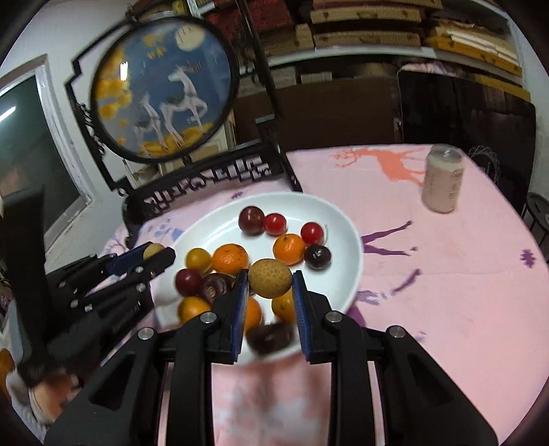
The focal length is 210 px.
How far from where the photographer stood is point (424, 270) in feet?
0.621

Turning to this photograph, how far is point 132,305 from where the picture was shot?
98 mm

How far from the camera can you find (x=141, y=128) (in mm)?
317

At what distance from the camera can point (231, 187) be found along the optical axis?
1.474 feet

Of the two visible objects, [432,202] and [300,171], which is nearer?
[432,202]

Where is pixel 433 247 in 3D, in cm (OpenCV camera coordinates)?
(20.2, 3.0, 20.7)

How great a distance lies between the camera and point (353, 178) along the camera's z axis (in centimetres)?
36.9

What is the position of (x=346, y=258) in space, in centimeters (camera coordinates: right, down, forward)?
(8.1, 3.8, 21.7)

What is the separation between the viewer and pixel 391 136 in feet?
2.788

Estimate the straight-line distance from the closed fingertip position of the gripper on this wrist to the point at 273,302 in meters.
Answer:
0.059

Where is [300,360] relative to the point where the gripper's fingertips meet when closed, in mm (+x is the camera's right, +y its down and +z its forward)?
(25, 89, 35)

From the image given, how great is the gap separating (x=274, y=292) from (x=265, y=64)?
362mm

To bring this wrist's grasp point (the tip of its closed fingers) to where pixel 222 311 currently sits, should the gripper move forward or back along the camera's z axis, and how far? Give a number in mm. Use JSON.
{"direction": "back", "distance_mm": 44}

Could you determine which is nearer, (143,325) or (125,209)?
(143,325)

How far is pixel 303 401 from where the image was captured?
0.131 metres

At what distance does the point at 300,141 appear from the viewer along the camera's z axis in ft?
3.378

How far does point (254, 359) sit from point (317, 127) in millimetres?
1033

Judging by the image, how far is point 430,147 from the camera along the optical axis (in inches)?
15.30

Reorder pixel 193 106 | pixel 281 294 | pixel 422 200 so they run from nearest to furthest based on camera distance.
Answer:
pixel 281 294 < pixel 422 200 < pixel 193 106

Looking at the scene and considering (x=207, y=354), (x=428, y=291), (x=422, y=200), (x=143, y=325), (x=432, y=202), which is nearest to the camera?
(x=207, y=354)

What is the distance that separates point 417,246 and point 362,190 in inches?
5.75

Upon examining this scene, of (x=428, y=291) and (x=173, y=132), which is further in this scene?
(x=173, y=132)

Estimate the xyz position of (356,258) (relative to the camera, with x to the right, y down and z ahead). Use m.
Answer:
(0.085, 0.035, 0.199)

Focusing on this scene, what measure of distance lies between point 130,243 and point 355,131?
39.90 inches

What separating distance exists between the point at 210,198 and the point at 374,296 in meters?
0.370

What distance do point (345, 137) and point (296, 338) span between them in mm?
1002

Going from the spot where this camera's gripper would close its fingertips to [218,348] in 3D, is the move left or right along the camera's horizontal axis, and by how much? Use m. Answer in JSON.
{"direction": "left", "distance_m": 0.020}
